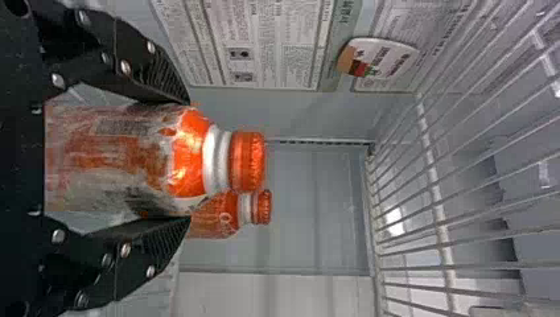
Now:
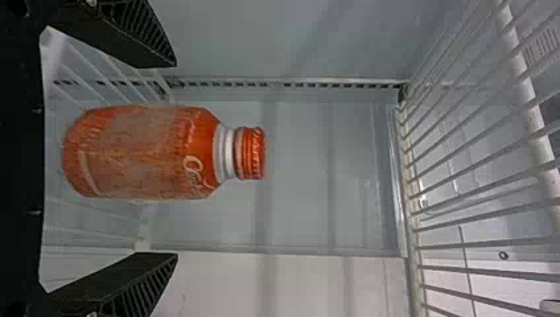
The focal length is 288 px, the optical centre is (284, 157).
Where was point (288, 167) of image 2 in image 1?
[284, 204]
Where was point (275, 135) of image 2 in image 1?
[273, 178]
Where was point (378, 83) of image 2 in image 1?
[352, 142]
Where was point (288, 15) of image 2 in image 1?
[286, 102]
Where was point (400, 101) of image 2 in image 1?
[369, 155]
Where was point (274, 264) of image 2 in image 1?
[274, 282]
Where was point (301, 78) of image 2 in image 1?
[294, 138]
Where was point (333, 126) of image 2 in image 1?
[319, 171]
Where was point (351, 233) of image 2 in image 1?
[333, 257]
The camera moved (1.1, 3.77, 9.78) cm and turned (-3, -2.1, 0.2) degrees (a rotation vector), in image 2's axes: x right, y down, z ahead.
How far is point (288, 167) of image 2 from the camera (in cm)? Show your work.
In image 1: (284, 204)
Lens distortion: small
With the camera's turn undone = (284, 204) rotated by (3, 2.1, -0.2) degrees = (295, 189)
Shift in y = 189 - 167 = 22 px
Pixels from centre = 189 - 157 = 32 px
Depth = (focal length * move down - pixels from centre * move ahead) / shift = (288 * 3.77 - 32 * 9.78) / 22 = (1085.76 - 312.96) / 22 = 772.8 / 22 = 35.1 cm
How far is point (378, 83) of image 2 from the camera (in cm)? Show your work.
In image 1: (352, 142)
Lens distortion: small
With the camera's turn undone = (352, 142) rotated by (3, 2.1, -0.2) degrees = (363, 126)
Shift in y = 126 - 83 = 43 px
Pixels from centre = 126 - 157 = -31 px
Depth = (focal length * move down - pixels from centre * move ahead) / shift = (288 * 3.77 - (-31) * 9.78) / 43 = (1085.76 - (-303.18)) / 43 = 1388.94 / 43 = 32.3 cm
